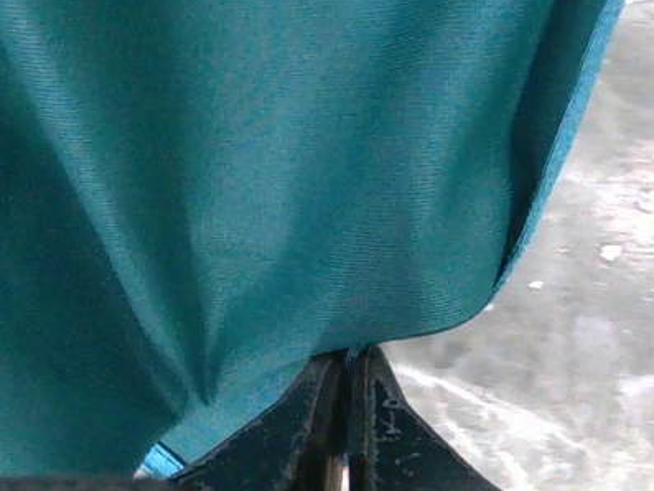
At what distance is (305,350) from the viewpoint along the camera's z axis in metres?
0.138

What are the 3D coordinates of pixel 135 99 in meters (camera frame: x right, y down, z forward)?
(-0.033, -0.025, 0.127)

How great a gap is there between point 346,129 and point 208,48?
27 mm

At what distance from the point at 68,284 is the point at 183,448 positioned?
0.045 meters

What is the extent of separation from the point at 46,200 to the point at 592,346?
11.1 centimetres

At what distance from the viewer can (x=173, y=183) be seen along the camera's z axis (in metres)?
0.134

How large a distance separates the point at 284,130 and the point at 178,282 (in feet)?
0.124

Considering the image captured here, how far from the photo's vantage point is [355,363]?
129mm

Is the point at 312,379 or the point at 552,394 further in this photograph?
the point at 552,394

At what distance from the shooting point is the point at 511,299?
0.455 ft

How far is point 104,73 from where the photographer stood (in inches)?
4.87

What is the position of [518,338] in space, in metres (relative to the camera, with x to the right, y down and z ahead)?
(0.039, 0.019, 0.143)

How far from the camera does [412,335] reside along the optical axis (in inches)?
5.44

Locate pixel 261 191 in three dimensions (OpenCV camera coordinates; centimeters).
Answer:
(-1.2, -1.0, 13.2)

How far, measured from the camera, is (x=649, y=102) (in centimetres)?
11.7

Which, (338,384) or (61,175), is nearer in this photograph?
(338,384)

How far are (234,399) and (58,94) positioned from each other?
0.069 metres

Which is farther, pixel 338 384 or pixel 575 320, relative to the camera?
pixel 575 320

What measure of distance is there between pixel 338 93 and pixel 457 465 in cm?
6.6

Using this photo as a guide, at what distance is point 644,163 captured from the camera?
12.2cm

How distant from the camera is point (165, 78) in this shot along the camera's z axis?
0.126 metres
